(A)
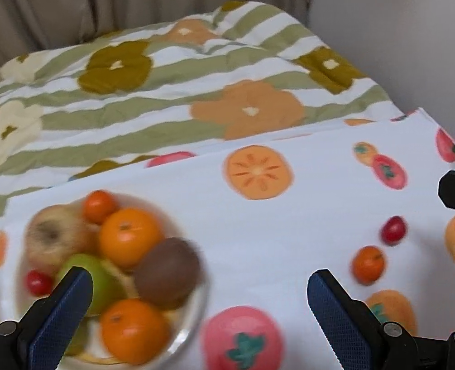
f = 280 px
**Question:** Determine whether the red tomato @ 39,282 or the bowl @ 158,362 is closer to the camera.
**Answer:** bowl

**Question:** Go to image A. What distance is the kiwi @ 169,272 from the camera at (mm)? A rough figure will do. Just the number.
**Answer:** 206

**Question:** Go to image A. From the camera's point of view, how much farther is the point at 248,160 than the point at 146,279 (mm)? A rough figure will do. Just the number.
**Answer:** 152

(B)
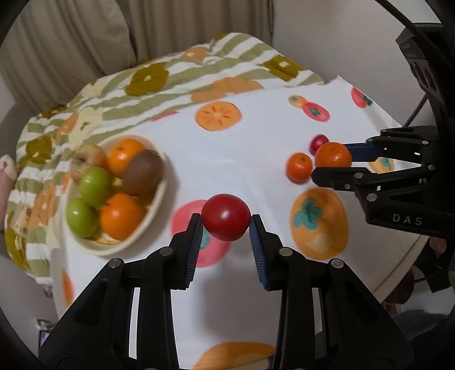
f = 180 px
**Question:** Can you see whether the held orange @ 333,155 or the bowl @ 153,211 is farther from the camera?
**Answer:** bowl

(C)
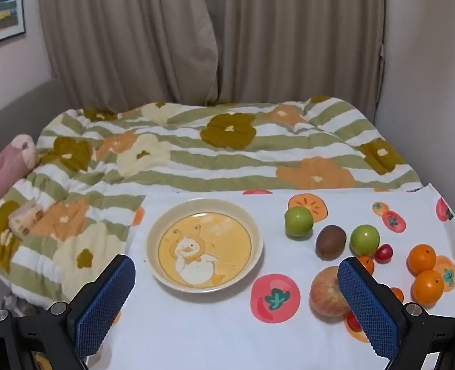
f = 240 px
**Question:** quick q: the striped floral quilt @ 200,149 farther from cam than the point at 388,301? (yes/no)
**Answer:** yes

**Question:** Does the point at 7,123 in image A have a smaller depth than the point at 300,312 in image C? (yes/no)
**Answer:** no

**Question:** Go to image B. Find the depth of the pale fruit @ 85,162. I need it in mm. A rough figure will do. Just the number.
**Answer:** 194

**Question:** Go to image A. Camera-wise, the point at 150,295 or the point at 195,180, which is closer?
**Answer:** point at 150,295

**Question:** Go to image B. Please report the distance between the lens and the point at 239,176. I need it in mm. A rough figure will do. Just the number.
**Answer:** 239

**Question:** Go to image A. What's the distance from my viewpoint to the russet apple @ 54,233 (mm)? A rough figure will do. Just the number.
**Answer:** 214

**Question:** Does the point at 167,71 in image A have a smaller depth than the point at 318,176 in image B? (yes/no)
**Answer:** no

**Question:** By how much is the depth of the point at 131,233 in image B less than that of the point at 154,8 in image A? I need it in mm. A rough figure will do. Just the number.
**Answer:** 877

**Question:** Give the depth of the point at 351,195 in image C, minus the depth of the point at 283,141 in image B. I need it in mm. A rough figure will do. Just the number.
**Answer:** 218

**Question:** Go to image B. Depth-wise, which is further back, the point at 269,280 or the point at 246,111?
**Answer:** point at 246,111

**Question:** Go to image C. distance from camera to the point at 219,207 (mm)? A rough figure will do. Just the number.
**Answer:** 456

